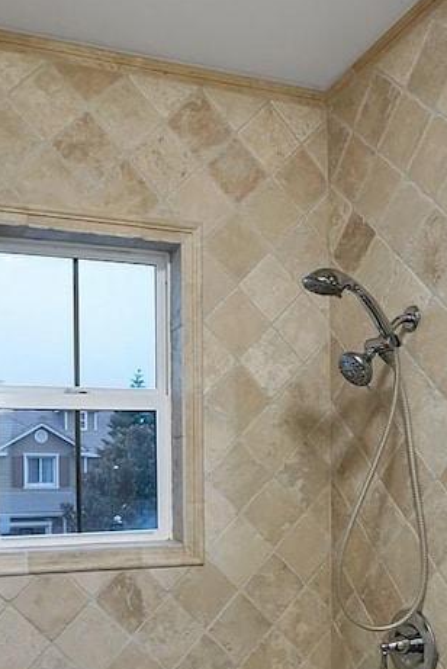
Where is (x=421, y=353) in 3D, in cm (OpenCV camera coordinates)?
(44, 5, 167)

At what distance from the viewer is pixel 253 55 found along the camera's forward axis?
6.43 ft

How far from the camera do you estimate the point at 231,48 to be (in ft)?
6.32

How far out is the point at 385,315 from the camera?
1768 mm

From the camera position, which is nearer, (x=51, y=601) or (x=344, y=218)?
(x=51, y=601)

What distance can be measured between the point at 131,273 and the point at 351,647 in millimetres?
1157

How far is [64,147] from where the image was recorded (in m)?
1.81

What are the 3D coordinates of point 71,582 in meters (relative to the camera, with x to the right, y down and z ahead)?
(-0.36, 0.60, 1.61)

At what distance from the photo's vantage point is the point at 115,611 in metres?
1.64

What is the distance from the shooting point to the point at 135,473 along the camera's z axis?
1.87 m

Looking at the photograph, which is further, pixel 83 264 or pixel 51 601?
pixel 83 264

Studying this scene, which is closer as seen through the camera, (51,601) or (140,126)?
(51,601)

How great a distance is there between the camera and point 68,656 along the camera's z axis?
1.58 meters

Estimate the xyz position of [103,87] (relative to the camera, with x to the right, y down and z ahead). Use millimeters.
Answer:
(-306, -600, 1882)

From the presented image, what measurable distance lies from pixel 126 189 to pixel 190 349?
43cm

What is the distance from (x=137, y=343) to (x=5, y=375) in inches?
14.5

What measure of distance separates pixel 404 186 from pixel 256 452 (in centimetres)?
73

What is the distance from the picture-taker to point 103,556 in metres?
1.66

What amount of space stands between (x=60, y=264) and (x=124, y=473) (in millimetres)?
581

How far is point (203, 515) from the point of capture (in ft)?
5.82

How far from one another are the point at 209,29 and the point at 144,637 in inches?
58.3
